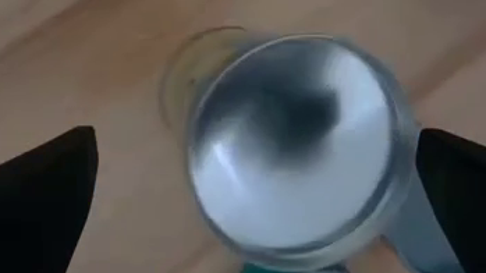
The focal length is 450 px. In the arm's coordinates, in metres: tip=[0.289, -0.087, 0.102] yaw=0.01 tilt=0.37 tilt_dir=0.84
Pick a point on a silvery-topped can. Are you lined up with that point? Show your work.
Silvery-topped can: at (294, 152)
Where the gripper would land: (246, 137)
Offset right in the image ≈ 0.014 m
Offset up in the image ≈ -0.005 m
Image right, in the arm's axes = (cos(yaw), sin(yaw)) = (cos(0.01), sin(0.01)) = (1.000, 0.010)
Image up, in the arm's axes = (-sin(yaw), cos(yaw)) = (-0.010, 1.000)
Move = offset right · image right + offset up · image up = 0.014 · (1.000, 0.010) + (-0.005) · (-0.010, 1.000) = (0.014, -0.005) m
New position = tip + move = (0.289, -0.087) + (0.014, -0.005) = (0.303, -0.092) m
Distance to move = √(0.014² + (-0.005)²) = 0.015 m
Lined up (within 0.02 m)? 0.015 < 0.02, so yes
